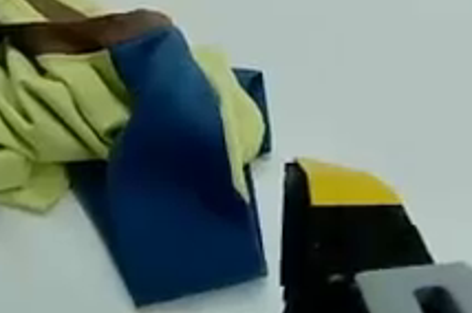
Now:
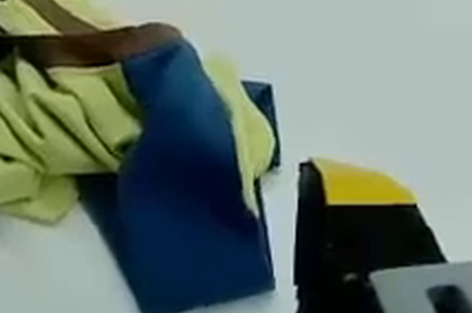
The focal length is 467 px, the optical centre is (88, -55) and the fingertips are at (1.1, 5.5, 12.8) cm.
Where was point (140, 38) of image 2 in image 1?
[126, 25]
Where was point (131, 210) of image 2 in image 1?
[120, 197]
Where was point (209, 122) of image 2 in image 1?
[197, 107]
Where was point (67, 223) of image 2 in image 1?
[57, 211]
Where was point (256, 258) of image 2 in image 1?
[248, 244]
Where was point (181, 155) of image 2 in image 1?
[170, 140]
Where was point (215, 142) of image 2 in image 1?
[203, 126]
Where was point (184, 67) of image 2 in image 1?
[171, 52]
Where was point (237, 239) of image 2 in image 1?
[226, 225]
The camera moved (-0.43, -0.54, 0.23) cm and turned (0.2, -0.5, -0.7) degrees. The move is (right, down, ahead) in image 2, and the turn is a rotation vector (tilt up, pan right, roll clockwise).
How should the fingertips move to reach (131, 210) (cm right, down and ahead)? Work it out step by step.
Match in image 1: (120, 197)
Lens distortion: too large to triangulate
Depth by eye ~ 17.8 cm
Right of the camera ~ 1.8 cm
Down from the camera ~ 11.5 cm
From the fingertips = (right, down, depth) - fingertips = (1.8, 11.5, 17.8) - (1.1, 5.5, 12.8) = (0.7, 6.0, 5.0) cm
Would the fingertips close on that exact spot? no
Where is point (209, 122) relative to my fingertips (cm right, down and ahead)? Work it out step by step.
Match in image 1: (197, 107)
Lens distortion: too large to triangulate
Depth by eye ~ 17.4 cm
Right of the camera ~ 4.9 cm
Down from the camera ~ 7.1 cm
From the fingertips = (right, down, depth) - fingertips = (4.9, 7.1, 17.4) - (1.1, 5.5, 12.8) = (3.8, 1.6, 4.6) cm
Would the fingertips close on that exact spot? no
